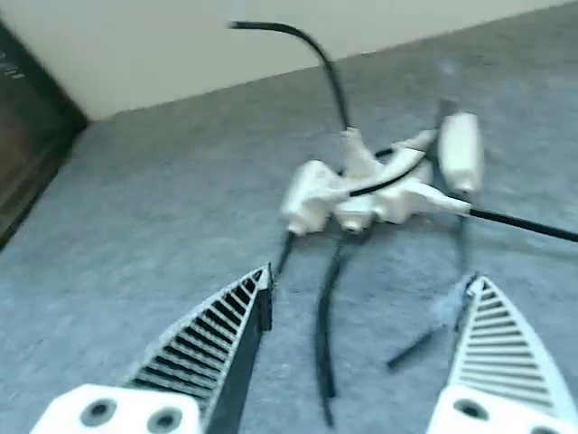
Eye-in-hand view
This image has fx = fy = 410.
What depth does the camera see the pale wall at 180,46 at?
a. 24.1 cm
b. 98.3 cm
c. 12.0 cm
d. 48.7 cm
d. 48.7 cm

Find the distance between point 270,260 and the pale wall at 180,46.
a. 19.0 cm
b. 31.7 cm
b. 31.7 cm

hey which is further back, point 327,35 or point 270,260
a. point 270,260
b. point 327,35
b. point 327,35

Between point 436,146 and point 128,91, which is further from where the shot was taken?
a. point 436,146
b. point 128,91
b. point 128,91

